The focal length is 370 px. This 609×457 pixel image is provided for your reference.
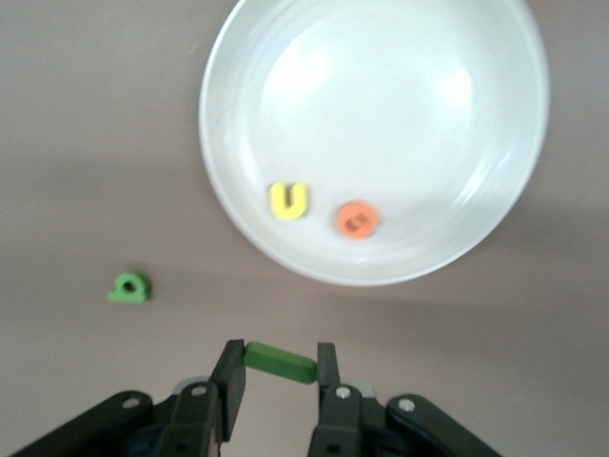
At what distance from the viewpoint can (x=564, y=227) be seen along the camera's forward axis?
0.241 metres

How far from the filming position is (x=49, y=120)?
260 millimetres

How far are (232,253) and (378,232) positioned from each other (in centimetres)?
10.7

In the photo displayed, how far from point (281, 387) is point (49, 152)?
0.253 m

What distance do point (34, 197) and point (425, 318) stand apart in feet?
1.013

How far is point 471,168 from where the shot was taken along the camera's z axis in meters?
0.232

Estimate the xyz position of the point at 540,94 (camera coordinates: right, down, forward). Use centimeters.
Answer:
(12.8, -7.4, 20.0)

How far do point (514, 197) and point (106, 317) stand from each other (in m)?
0.314

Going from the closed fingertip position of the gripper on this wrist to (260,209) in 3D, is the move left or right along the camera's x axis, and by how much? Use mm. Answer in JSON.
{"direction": "left", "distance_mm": 21}

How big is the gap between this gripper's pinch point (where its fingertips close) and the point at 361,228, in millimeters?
113

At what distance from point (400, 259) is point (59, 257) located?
263 mm

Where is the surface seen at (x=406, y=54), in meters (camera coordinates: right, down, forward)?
(0.060, -0.106, 0.221)

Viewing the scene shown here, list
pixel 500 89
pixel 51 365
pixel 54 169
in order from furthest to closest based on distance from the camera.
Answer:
pixel 51 365 > pixel 54 169 > pixel 500 89

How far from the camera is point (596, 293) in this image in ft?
0.820

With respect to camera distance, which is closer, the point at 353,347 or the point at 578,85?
the point at 578,85

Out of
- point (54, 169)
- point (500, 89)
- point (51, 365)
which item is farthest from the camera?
point (51, 365)

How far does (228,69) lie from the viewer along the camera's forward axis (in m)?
0.222

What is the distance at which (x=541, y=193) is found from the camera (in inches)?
9.32

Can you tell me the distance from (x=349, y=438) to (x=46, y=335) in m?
0.327

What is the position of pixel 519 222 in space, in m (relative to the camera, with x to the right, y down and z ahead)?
(0.141, -0.005, 0.243)

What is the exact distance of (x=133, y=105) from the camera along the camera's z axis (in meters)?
0.251

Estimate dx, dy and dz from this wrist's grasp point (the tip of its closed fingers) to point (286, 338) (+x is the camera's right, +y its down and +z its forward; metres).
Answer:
(-0.005, 0.025, 0.125)

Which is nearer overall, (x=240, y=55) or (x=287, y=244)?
(x=240, y=55)

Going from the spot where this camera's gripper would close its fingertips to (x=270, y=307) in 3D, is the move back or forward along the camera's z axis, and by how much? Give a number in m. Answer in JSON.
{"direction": "forward", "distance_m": 0.119}

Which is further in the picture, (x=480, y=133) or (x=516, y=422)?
(x=516, y=422)

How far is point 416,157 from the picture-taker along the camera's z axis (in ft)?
0.777

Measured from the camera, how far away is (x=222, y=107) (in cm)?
23.0
